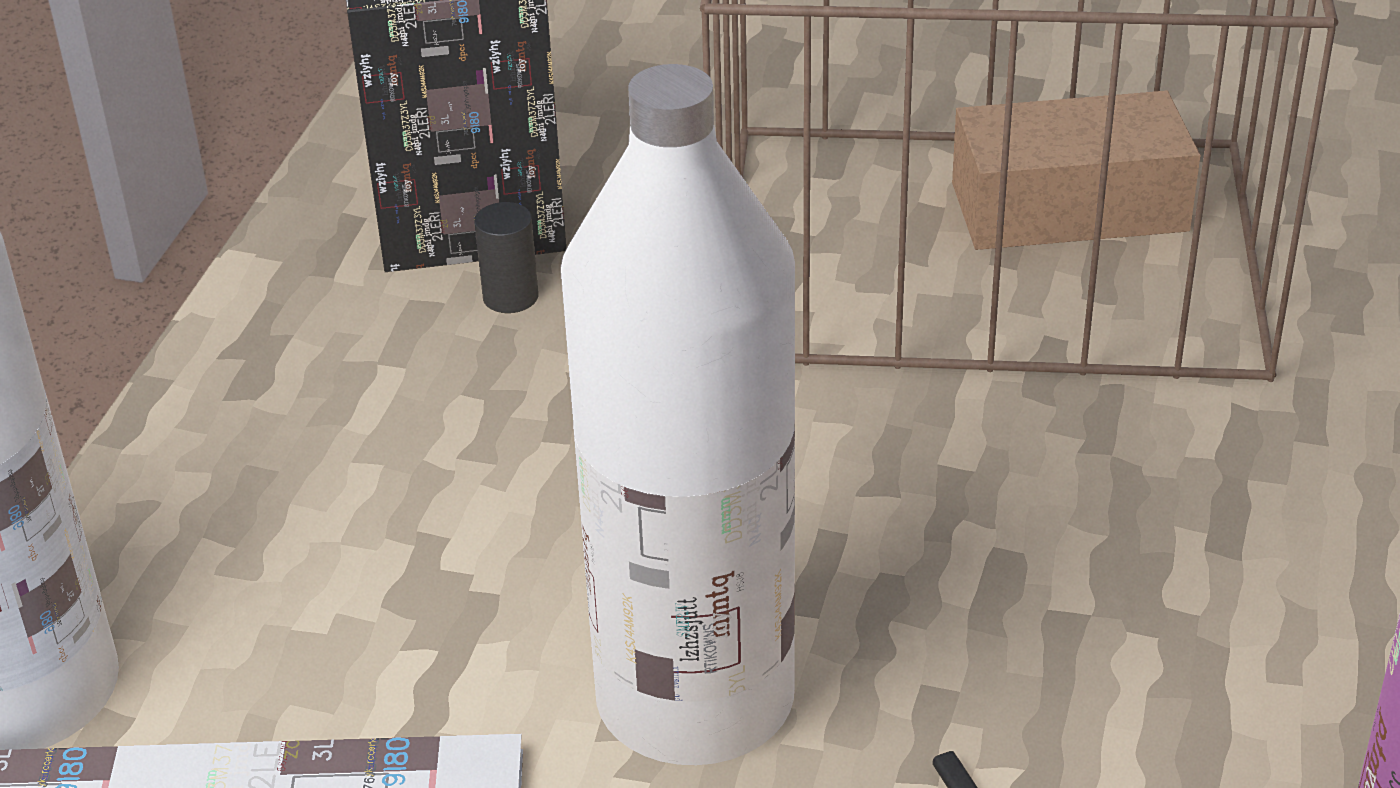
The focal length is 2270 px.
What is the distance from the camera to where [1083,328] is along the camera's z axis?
1.19 metres

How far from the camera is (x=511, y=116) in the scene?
1194 millimetres

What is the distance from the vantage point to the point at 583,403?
866 mm

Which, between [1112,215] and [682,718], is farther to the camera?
[1112,215]

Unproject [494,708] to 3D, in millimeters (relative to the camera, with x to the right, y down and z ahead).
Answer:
(-90, 138, 995)

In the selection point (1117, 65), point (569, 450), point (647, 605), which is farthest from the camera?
point (569, 450)

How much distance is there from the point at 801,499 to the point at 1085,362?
6.81 inches

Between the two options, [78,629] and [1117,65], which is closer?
[78,629]

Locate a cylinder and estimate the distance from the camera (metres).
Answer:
(506, 257), 1.190 metres

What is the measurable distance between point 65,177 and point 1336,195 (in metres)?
1.63

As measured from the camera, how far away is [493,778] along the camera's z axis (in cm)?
95.1

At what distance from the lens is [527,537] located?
3.540 ft

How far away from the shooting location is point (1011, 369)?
116.2 centimetres

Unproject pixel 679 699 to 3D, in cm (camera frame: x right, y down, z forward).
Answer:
(-0.9, 12.7, 94.1)

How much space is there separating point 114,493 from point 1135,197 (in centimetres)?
56.0

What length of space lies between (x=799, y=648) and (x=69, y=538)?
321mm

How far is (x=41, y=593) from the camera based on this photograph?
940mm

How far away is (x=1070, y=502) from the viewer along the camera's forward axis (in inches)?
42.83
